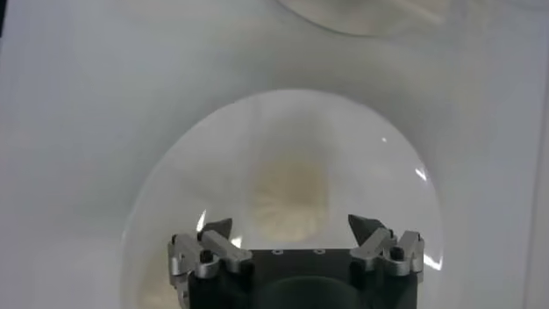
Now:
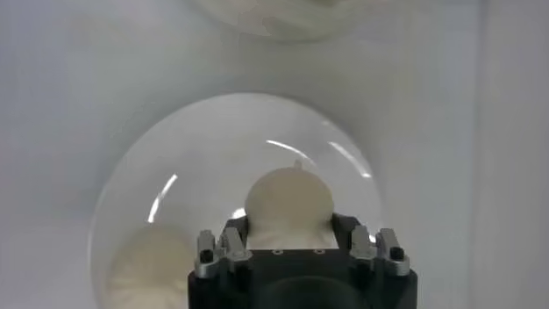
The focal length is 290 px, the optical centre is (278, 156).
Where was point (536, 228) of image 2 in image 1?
out of view
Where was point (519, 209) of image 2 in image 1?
out of view
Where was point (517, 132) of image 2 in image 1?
out of view
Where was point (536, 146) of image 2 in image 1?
out of view
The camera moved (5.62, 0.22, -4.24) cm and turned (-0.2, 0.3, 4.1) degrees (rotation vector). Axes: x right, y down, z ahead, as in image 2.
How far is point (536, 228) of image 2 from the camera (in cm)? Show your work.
Same point in image 1: out of view, so can't triangulate
Depth ≈ 44.6 cm
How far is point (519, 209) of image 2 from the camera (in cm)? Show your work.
Same point in image 1: out of view, so can't triangulate
Depth ≈ 43.7 cm
